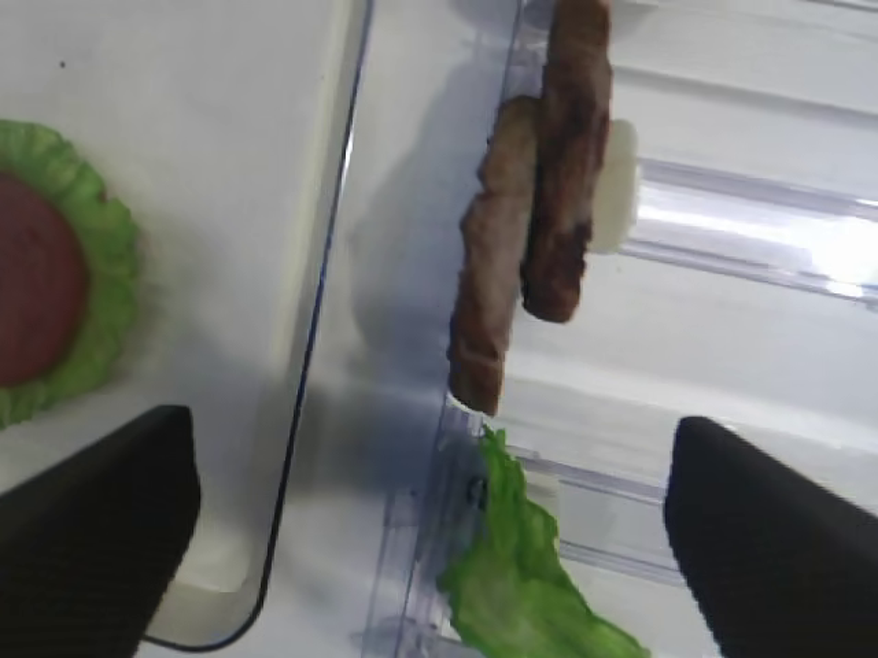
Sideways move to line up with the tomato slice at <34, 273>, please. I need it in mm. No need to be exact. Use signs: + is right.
-144
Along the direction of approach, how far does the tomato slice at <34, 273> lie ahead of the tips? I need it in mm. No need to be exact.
125
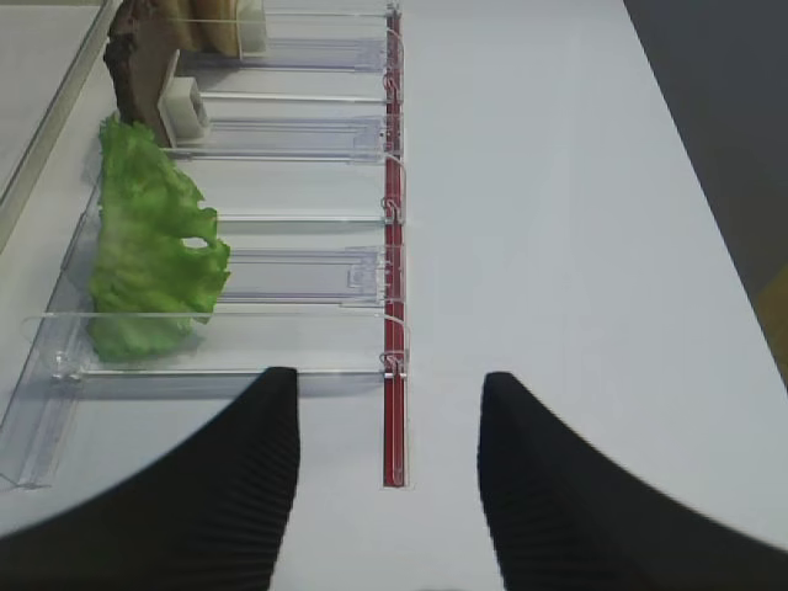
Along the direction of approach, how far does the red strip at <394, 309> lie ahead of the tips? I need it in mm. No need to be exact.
200
